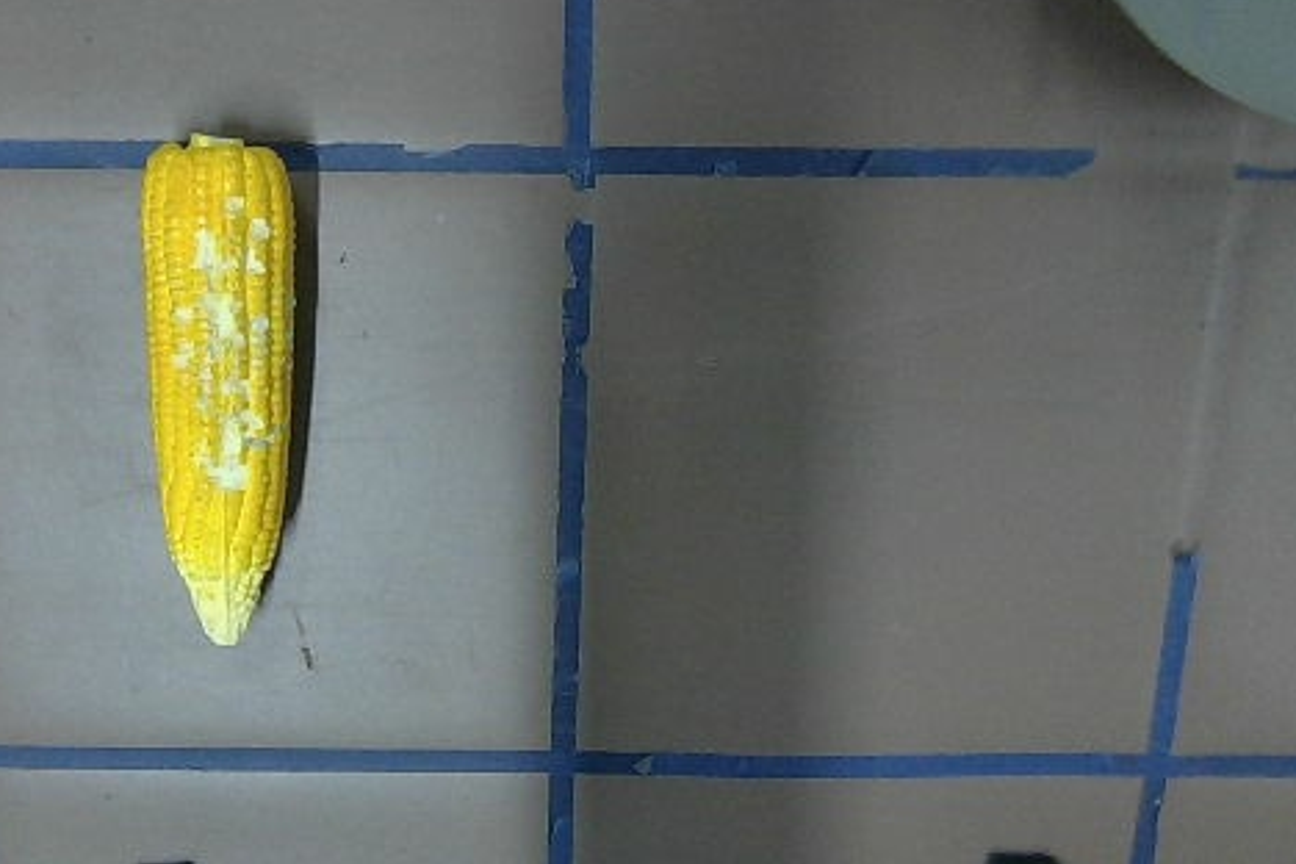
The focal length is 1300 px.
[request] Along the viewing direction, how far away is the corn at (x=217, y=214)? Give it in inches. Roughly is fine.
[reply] Around 17 in.
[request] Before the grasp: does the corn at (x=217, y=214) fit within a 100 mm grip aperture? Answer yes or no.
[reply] yes
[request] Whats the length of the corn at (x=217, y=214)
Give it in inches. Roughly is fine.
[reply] It's 7 in long.
